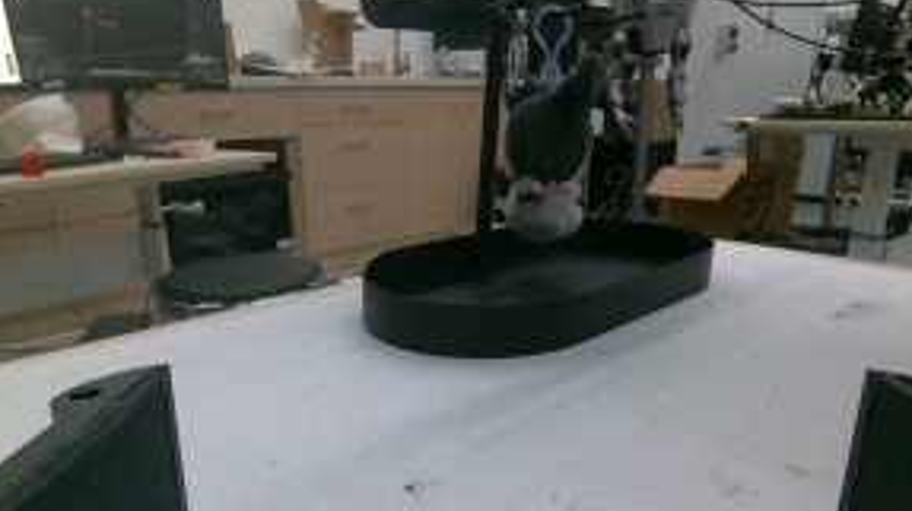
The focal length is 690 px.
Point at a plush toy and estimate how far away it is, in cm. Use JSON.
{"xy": [551, 134], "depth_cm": 47.6}
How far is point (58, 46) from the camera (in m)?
1.627
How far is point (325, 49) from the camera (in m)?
2.992
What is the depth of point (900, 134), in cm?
164.7
